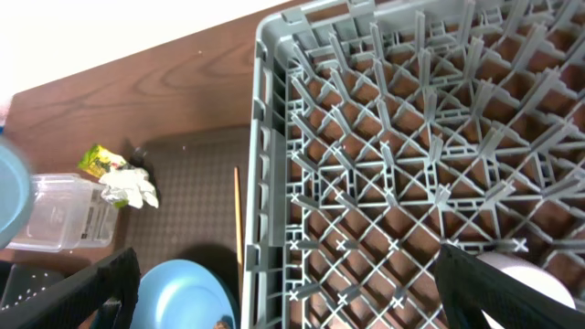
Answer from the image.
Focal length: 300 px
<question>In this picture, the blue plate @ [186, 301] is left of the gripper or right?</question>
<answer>Left</answer>
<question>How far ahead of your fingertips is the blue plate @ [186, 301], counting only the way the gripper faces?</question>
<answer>Approximately 26.1 centimeters</answer>
